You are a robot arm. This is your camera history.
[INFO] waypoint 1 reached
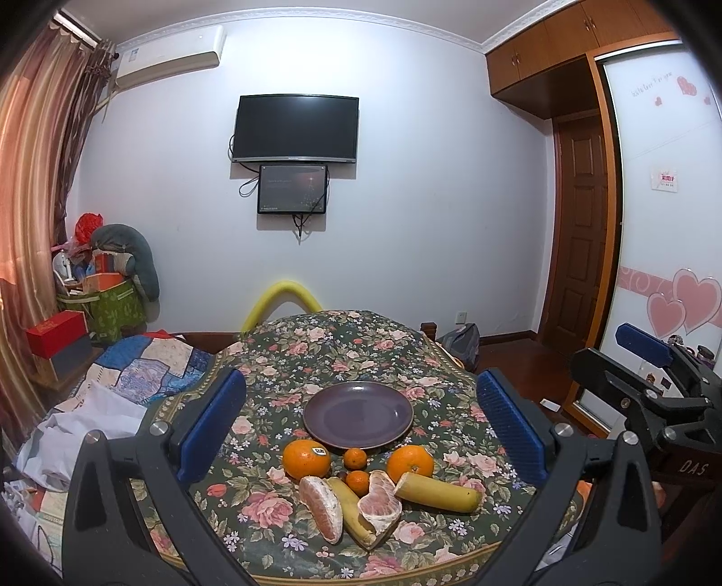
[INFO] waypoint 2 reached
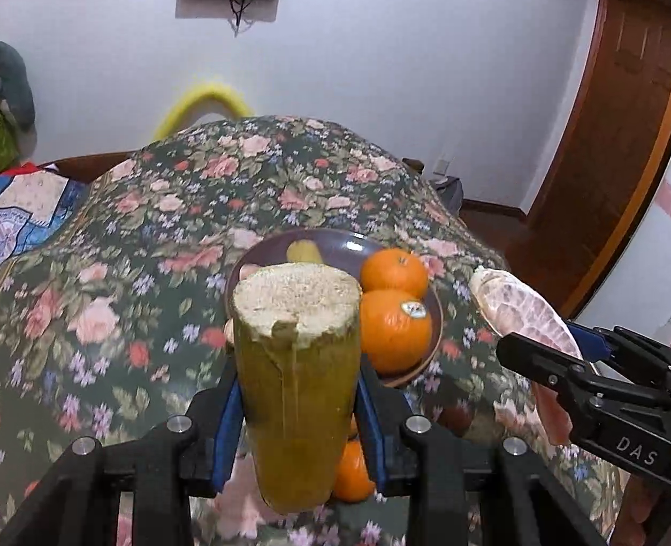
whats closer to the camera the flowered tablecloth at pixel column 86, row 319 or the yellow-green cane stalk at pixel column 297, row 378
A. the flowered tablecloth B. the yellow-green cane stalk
B.
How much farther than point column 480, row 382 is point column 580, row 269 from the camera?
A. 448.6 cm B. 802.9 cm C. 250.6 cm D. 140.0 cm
D.
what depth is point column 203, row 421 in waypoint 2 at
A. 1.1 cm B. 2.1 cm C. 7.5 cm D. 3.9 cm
C.
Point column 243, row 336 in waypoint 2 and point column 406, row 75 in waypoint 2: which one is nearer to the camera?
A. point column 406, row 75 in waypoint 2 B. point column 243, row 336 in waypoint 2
B.
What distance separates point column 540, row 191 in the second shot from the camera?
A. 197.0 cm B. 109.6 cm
A.
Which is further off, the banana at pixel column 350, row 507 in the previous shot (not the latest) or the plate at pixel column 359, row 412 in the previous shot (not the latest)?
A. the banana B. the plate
B.
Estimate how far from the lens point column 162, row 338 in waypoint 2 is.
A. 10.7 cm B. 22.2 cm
B.
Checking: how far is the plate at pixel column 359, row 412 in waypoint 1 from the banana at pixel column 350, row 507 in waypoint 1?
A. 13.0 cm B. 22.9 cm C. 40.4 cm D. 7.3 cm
B.
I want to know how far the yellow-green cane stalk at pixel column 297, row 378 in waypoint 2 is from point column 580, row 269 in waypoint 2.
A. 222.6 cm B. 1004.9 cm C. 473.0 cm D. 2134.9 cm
A.
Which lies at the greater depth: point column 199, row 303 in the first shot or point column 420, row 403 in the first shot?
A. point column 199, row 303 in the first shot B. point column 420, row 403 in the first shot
A.
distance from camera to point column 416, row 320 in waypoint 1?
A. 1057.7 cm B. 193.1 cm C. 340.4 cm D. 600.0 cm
B.
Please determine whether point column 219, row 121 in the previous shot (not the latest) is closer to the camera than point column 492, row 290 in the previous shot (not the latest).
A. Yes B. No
A.
